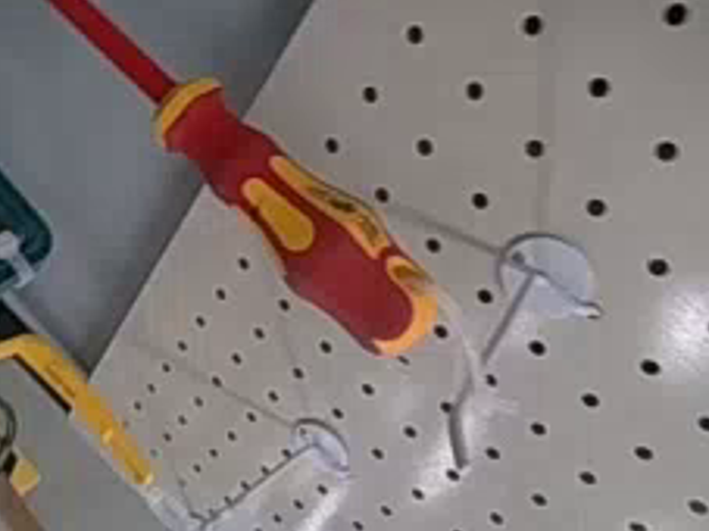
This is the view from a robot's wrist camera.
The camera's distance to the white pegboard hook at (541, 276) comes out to 248 mm.
